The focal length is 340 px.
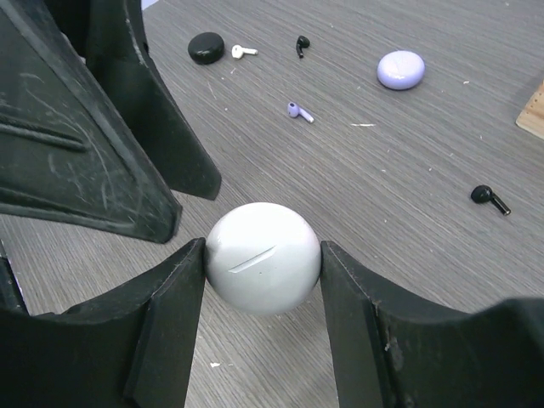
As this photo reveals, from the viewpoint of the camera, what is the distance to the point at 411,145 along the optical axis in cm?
32.9

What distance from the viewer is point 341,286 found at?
0.106 m

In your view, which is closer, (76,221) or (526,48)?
(76,221)

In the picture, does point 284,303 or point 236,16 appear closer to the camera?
point 284,303

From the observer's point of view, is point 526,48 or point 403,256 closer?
point 403,256

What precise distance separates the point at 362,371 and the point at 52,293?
33.2cm

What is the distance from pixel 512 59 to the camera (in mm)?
360

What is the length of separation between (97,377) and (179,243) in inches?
10.55

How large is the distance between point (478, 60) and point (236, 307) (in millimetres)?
395

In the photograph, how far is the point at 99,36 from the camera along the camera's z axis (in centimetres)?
14.6

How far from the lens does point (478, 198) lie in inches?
11.26

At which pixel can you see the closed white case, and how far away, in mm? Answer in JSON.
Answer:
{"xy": [259, 246], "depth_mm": 129}

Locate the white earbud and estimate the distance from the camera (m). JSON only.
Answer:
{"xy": [244, 51], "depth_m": 0.436}

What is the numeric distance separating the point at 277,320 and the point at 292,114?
217 mm

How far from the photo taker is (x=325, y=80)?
1.287 ft

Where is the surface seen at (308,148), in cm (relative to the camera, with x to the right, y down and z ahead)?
(4.3, -6.2, 34.9)

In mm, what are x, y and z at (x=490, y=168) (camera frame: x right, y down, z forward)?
(205, -36, 303)

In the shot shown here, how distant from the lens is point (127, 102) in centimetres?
14.2

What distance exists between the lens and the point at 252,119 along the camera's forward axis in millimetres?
382
